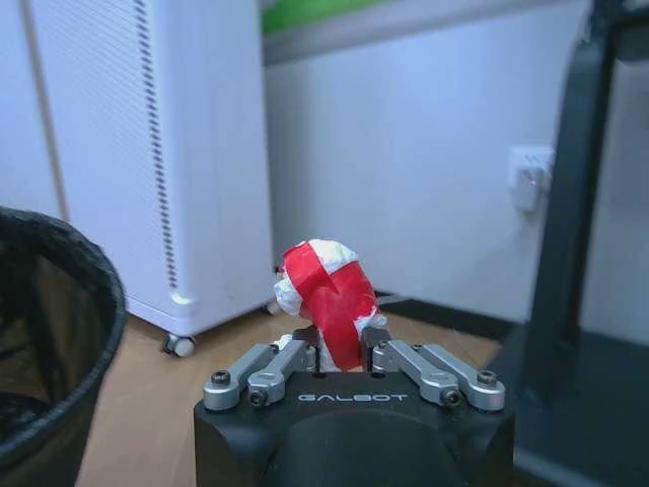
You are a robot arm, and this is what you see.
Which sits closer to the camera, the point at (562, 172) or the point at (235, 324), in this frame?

the point at (562, 172)

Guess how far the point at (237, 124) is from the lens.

893 mm

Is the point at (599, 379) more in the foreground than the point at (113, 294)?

no

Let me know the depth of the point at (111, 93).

835 mm

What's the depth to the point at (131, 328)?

1036 mm

